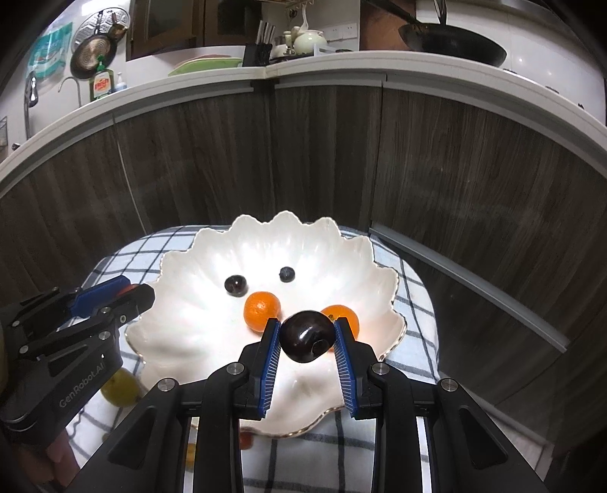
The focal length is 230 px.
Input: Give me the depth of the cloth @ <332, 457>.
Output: 0.147 m
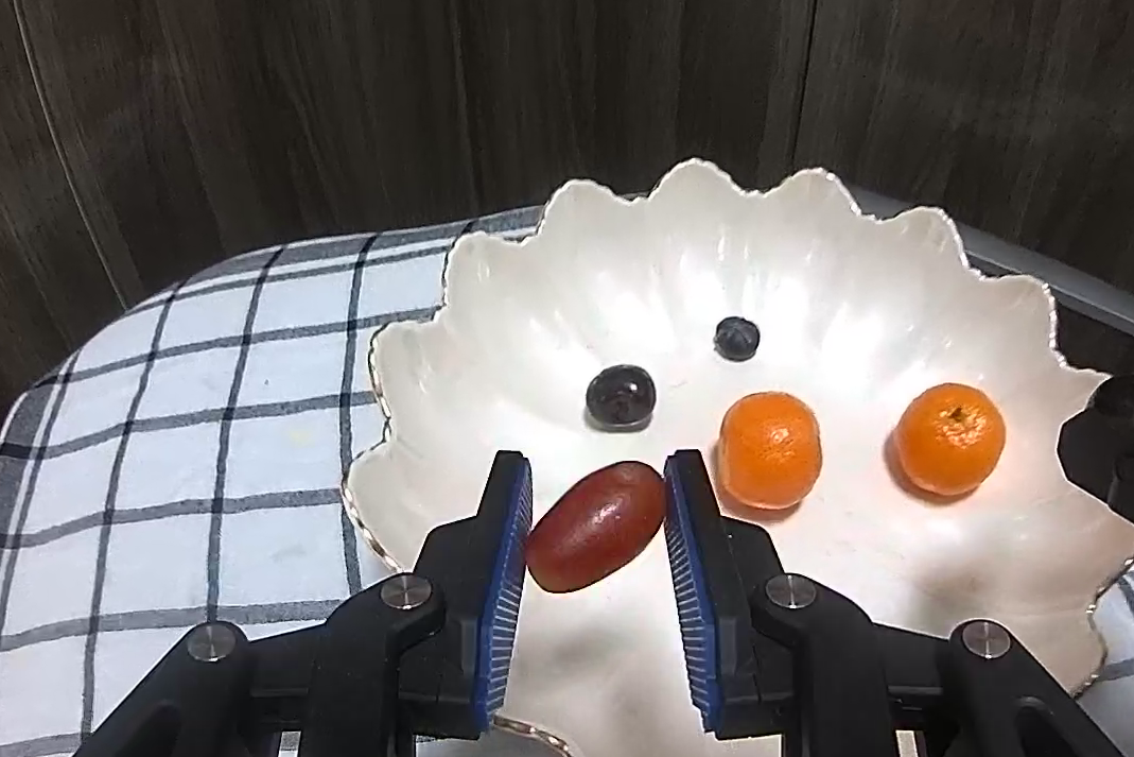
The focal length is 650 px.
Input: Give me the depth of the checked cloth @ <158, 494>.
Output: 0.238 m
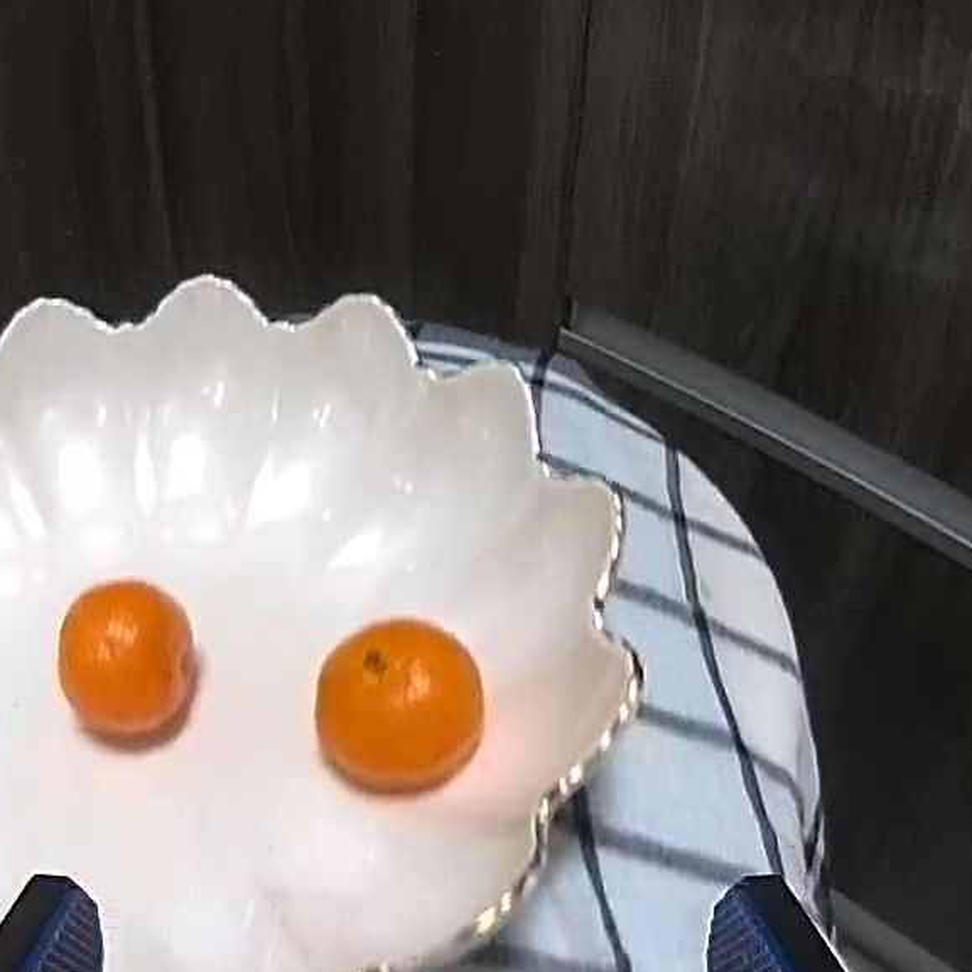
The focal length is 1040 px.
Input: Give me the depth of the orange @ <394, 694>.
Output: 0.270 m
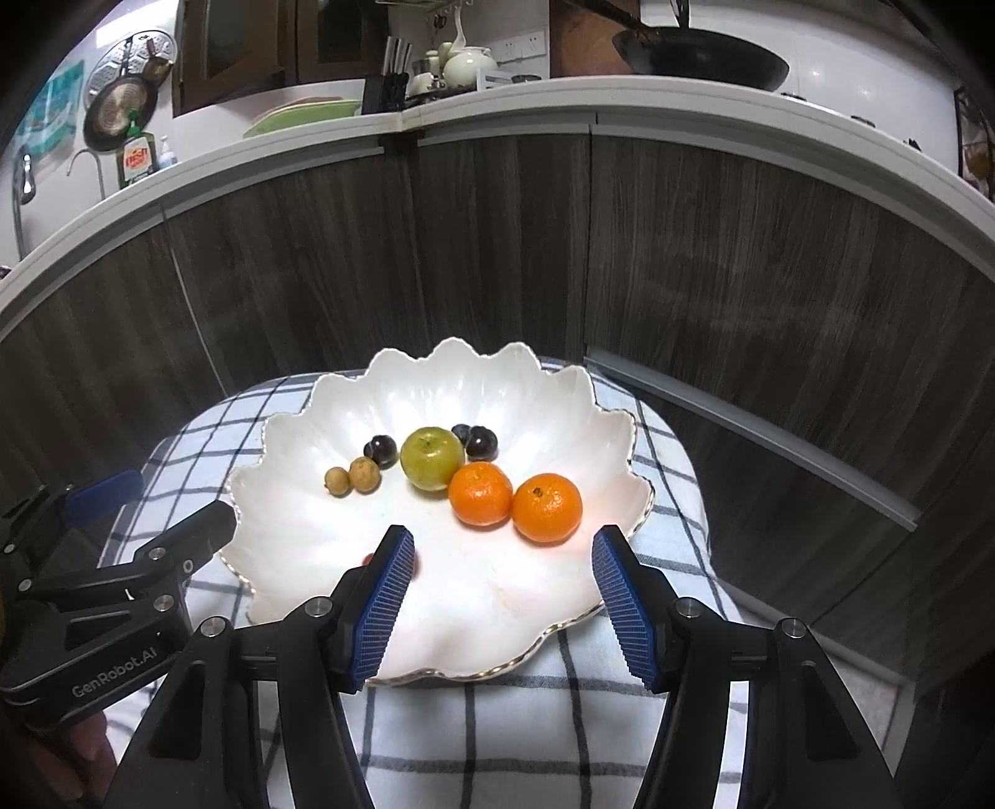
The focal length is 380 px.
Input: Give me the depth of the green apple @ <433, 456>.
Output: 0.264 m
